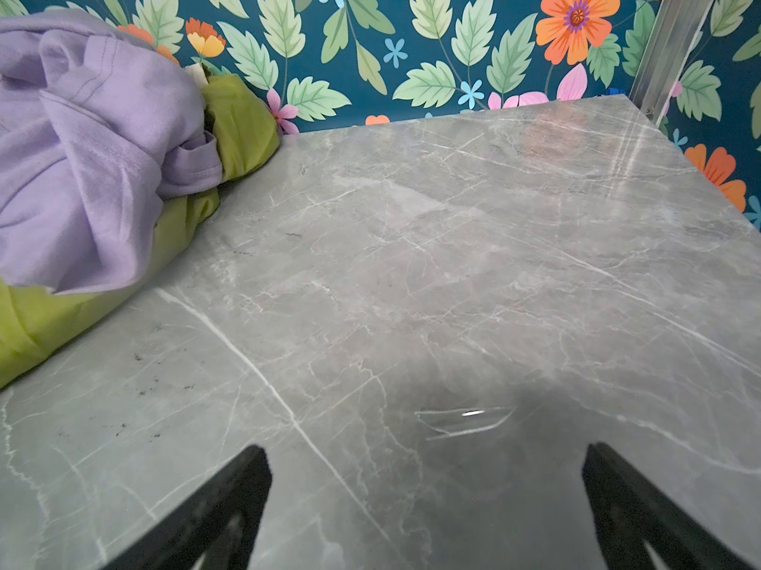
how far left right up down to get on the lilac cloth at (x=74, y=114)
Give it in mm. 227 left, then 81 up
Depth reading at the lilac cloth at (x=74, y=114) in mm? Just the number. 210
